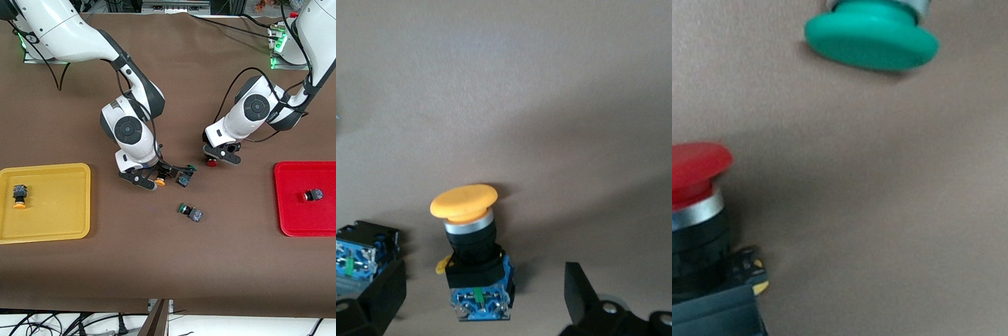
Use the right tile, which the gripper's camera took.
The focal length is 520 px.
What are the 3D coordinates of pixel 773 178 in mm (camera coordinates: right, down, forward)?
(-22, 3, 167)

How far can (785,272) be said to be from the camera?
0.565 ft

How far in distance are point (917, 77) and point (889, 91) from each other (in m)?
0.011

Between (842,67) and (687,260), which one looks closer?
(687,260)

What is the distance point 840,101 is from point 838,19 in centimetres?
3.5

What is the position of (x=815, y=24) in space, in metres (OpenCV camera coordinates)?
(-0.007, -0.039, 0.145)

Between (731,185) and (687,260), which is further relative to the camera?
(731,185)

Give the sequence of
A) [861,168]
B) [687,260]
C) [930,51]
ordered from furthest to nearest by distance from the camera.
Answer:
[861,168]
[930,51]
[687,260]

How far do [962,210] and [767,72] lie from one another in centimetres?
8.6

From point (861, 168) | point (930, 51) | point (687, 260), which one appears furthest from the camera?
point (861, 168)

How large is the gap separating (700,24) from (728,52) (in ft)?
0.039

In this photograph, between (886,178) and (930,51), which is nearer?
(930,51)

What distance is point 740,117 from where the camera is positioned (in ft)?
0.526

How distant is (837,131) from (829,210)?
2.6 centimetres

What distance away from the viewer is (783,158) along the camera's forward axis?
0.549 ft

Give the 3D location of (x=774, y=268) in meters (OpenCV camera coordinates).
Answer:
(-0.022, 0.033, 0.171)

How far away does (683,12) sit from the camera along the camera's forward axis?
0.492 feet

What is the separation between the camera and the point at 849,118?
174 millimetres

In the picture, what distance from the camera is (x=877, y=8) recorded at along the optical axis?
5.72 inches

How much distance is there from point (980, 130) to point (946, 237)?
0.129 feet

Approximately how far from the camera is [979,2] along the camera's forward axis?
18.7 cm

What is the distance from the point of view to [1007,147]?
0.198m

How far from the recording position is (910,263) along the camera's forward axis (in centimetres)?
19.0
